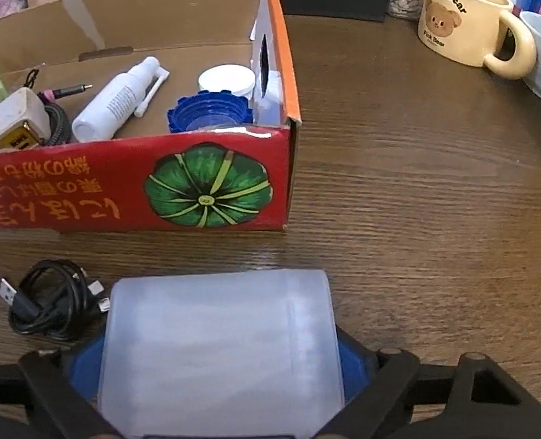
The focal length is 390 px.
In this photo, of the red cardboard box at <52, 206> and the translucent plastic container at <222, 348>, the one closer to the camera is the translucent plastic container.
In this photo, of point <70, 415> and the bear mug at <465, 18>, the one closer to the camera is point <70, 415>.
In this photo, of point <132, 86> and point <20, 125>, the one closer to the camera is point <20, 125>.
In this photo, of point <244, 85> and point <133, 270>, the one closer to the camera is point <133, 270>.
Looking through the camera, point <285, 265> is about 7.7 in away.
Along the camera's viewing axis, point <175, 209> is 7.4 in out.
